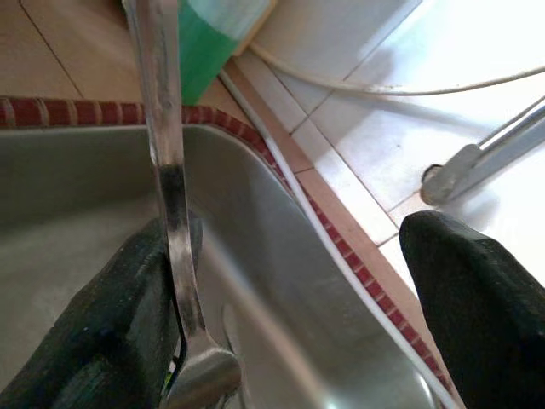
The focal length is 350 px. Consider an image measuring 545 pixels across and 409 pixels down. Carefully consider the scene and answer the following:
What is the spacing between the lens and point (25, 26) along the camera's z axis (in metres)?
0.252

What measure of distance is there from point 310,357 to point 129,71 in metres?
0.364

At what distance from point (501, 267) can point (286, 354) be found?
15.21 inches

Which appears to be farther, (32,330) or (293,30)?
(293,30)

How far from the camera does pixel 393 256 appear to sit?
0.431 meters

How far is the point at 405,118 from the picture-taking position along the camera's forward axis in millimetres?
394

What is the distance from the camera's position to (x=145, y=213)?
1.299ft

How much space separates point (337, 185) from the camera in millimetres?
449

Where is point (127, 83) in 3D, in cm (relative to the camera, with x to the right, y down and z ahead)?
(-12.6, -10.1, 29.2)

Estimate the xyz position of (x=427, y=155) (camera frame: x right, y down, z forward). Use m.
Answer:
(0.178, -0.052, 0.391)

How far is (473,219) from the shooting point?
382mm

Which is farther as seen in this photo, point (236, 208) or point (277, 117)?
point (277, 117)

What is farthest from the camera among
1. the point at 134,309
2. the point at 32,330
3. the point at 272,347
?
the point at 272,347

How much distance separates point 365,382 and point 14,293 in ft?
1.153

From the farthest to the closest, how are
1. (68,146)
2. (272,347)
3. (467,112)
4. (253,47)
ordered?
(253,47)
(272,347)
(467,112)
(68,146)

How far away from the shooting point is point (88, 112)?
25.0 centimetres

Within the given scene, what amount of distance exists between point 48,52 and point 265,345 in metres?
0.362

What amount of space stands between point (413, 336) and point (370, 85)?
0.943 ft

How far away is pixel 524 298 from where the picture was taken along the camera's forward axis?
0.199ft

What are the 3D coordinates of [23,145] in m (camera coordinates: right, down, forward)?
(-0.162, -0.036, 0.220)

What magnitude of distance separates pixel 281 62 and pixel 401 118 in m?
0.170

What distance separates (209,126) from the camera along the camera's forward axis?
364mm

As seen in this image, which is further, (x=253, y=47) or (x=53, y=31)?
(x=253, y=47)
